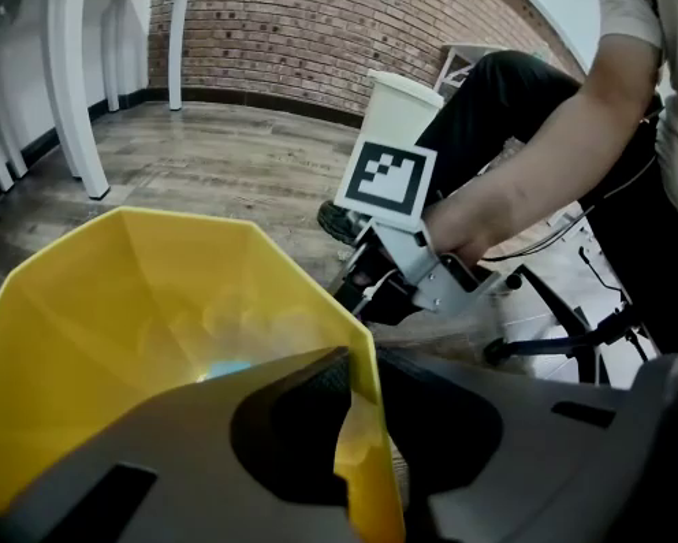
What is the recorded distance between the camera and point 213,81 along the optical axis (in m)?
0.867

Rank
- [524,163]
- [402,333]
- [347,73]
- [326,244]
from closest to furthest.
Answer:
[524,163], [402,333], [326,244], [347,73]

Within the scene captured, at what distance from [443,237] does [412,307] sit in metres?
0.087

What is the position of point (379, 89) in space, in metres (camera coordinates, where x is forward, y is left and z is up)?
(0.580, -0.135, 0.666)

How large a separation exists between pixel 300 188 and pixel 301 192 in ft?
0.076

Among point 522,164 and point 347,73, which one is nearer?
point 522,164

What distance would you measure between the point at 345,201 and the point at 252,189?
21.37 inches

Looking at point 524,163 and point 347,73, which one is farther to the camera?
point 347,73

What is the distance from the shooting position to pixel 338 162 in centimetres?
82.6

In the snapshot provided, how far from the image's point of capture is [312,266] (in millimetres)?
472

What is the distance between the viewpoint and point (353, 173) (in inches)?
5.67

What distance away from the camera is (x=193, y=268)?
0.452 feet

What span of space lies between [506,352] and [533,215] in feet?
1.335

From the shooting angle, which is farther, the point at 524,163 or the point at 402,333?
the point at 402,333

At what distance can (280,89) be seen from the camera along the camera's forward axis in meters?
0.977

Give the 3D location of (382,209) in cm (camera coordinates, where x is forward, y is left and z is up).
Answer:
(13.9, -3.0, 4.3)

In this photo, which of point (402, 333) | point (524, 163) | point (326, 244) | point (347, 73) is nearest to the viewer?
point (524, 163)

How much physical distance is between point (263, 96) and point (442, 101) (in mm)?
1068

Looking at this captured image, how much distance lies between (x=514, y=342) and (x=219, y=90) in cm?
181.2

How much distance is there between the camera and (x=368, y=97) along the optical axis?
3.436ft

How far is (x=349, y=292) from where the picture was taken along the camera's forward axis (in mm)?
163

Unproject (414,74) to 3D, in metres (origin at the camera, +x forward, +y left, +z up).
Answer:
(0.912, -0.458, 1.247)

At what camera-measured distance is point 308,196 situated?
0.625 m
